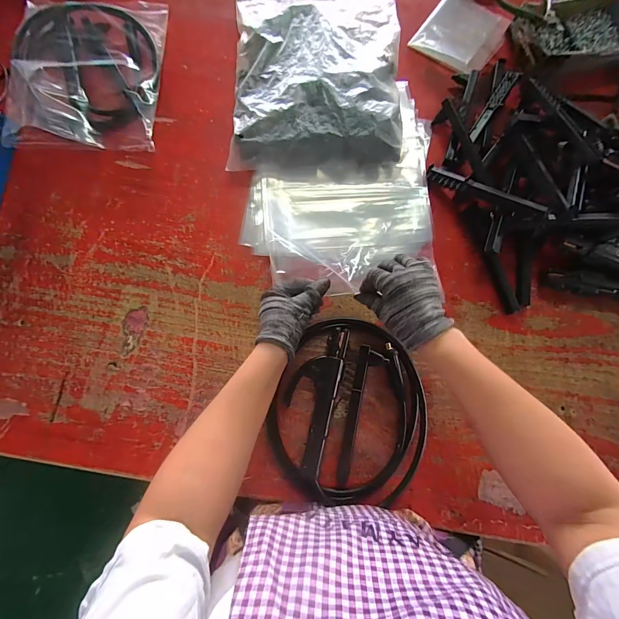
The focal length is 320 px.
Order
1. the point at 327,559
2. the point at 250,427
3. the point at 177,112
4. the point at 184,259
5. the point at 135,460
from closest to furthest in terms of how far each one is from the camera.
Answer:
the point at 327,559 < the point at 250,427 < the point at 135,460 < the point at 184,259 < the point at 177,112

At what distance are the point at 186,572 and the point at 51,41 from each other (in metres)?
0.832

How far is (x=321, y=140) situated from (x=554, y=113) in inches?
14.36

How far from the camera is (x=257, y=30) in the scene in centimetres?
54.8

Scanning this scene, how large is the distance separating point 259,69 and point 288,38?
78mm

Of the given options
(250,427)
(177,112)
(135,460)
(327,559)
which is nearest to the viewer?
(327,559)

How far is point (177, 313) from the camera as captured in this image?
485mm

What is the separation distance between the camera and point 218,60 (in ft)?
1.896

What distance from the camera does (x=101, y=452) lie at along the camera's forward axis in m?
0.445

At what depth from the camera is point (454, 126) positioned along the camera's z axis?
1.734ft

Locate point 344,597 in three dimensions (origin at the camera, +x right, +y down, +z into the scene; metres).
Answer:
(0.025, 0.204, 0.233)

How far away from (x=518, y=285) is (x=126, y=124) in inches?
27.18

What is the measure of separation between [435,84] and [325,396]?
581 mm

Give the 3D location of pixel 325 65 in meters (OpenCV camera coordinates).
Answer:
(0.024, -0.393, 0.508)

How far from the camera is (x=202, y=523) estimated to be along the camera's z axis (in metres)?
0.298

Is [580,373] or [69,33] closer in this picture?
[580,373]

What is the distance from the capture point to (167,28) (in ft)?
1.900

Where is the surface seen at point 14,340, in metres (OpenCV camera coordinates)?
(-0.438, 0.046, 0.472)

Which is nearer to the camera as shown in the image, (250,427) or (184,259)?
(250,427)

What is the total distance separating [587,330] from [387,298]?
1.157 ft

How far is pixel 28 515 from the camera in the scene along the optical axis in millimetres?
1277

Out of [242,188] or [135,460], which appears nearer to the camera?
[135,460]

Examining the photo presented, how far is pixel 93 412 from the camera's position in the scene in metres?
0.450
